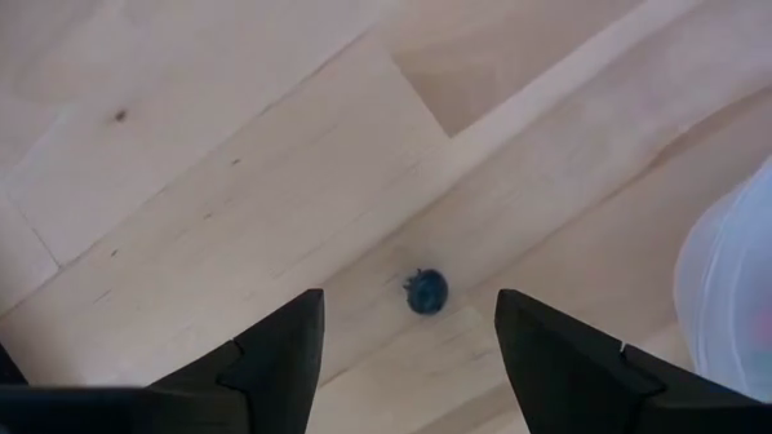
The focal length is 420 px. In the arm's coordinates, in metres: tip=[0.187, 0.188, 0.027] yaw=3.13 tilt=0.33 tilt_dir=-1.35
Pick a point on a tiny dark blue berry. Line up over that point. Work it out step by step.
Tiny dark blue berry: pixel (426, 284)
Going straight down, the gripper lands at: (400, 287)
Error right in the picture ≈ 0.009 m
Error up in the picture ≈ 0.001 m
Picture right, in the arm's axes = (cos(yaw), sin(yaw)) = (cos(3.13), sin(3.13)) = (-1.000, 0.012)
Picture up, in the arm's axes = (-sin(yaw), cos(yaw)) = (-0.012, -1.000)
Move = error right × picture right + error up × picture up = 0.009 × (-1.000, 0.012) + 0.001 × (-0.012, -1.000) = (-0.009, -0.001) m
Target = tip + move = (0.187, 0.188) + (-0.009, -0.001) = (0.178, 0.187) m
Length of the move = √((-0.009)² + (-0.001)²) = 0.009 m
Lined up to begin with (within 0.02 m)? 0.009 < 0.02, so yes
